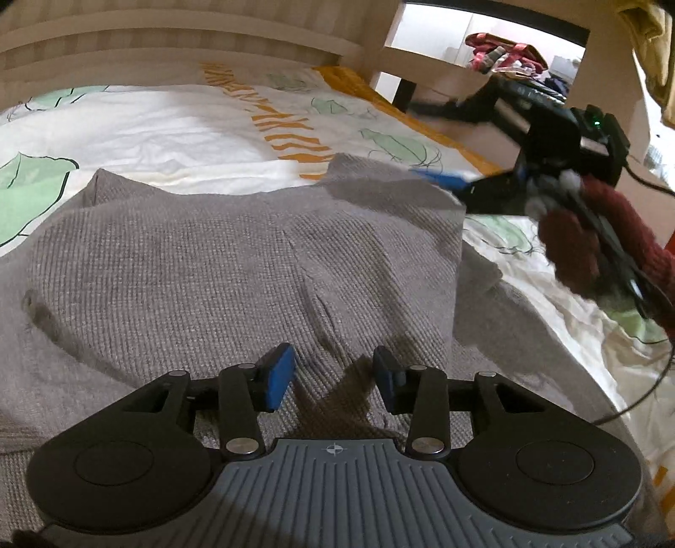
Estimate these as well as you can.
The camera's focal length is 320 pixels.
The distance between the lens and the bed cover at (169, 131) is 36.6 cm.
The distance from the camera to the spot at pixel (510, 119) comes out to 15.8 cm.
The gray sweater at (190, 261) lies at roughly 14.8 cm from the camera.
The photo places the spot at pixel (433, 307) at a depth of 16.8 cm.
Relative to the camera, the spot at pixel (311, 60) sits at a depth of 96.8 cm.
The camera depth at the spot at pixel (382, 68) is 96.2 cm.
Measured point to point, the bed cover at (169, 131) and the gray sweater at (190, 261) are 34.1 cm apart.
